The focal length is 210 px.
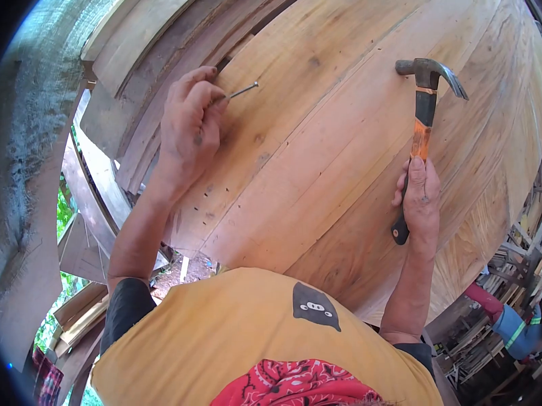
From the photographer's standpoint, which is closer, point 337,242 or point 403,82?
point 403,82

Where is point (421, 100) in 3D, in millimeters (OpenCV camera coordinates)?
(208, -146, 208)

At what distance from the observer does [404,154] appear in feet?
0.982

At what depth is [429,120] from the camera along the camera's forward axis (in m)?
0.213

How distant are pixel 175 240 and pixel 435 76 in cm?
49.5

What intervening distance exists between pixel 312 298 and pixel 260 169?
8.40 inches

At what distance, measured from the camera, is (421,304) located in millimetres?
264

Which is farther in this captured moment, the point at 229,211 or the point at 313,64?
the point at 229,211

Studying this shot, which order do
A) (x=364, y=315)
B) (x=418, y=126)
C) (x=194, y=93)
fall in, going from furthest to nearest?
1. (x=364, y=315)
2. (x=418, y=126)
3. (x=194, y=93)

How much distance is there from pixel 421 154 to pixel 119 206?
944 millimetres

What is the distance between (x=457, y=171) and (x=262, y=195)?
1.360 ft

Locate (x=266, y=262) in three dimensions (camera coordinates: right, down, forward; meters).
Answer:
(-0.009, 0.110, 0.376)

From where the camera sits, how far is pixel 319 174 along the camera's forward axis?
311 mm

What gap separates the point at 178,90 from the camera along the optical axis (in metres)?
0.204

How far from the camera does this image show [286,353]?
16.6 centimetres

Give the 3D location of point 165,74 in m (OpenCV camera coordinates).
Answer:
(-0.173, -0.204, 0.256)

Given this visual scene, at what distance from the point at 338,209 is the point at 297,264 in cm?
13.0

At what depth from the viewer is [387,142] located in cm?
29.1

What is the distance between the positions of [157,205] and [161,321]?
14.4 cm

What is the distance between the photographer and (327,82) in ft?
0.840

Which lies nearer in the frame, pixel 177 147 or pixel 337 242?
pixel 177 147

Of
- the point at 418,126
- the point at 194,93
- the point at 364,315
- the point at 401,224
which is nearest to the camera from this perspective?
the point at 194,93

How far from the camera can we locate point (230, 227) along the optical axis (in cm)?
34.2
